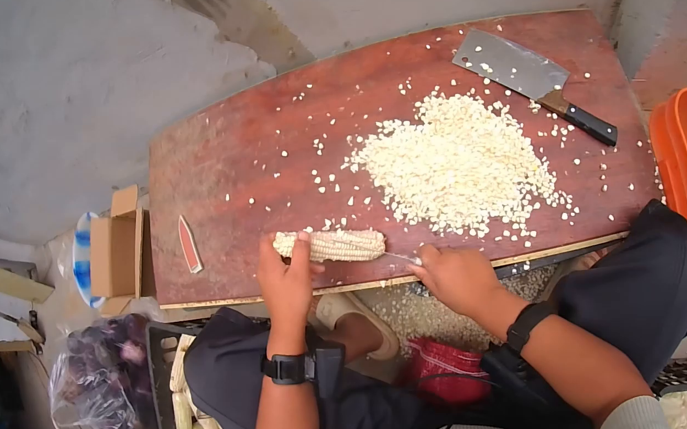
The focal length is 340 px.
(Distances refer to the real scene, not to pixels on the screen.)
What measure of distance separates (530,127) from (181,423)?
3.318 ft

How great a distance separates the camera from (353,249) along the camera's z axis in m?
0.44

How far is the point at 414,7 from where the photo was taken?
1.583 feet

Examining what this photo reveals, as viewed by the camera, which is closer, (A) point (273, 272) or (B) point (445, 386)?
(A) point (273, 272)

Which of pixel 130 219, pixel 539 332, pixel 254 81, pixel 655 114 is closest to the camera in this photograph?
pixel 539 332

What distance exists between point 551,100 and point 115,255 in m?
1.16

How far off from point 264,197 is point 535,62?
50.5cm

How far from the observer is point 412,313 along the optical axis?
0.73 m

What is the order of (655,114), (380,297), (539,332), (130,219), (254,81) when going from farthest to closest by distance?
(130,219)
(380,297)
(254,81)
(655,114)
(539,332)

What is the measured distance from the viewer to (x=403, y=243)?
49.0 cm

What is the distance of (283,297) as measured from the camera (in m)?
0.38

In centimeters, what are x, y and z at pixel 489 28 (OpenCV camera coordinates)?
(24.4, -31.6, 46.6)

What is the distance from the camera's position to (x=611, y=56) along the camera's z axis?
15.56 inches

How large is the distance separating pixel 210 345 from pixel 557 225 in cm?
51.0

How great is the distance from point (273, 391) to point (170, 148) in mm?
561

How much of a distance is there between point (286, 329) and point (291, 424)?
0.12 meters

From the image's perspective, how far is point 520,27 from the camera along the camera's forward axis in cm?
44.9

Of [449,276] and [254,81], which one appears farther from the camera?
[254,81]

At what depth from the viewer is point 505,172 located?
0.44 meters

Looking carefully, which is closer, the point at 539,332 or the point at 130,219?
the point at 539,332

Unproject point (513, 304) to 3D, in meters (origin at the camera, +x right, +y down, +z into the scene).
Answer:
(0.200, 0.105, 0.350)

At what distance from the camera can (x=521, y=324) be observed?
32.6cm

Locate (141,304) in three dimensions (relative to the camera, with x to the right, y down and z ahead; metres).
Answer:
(-0.697, 0.303, 0.978)
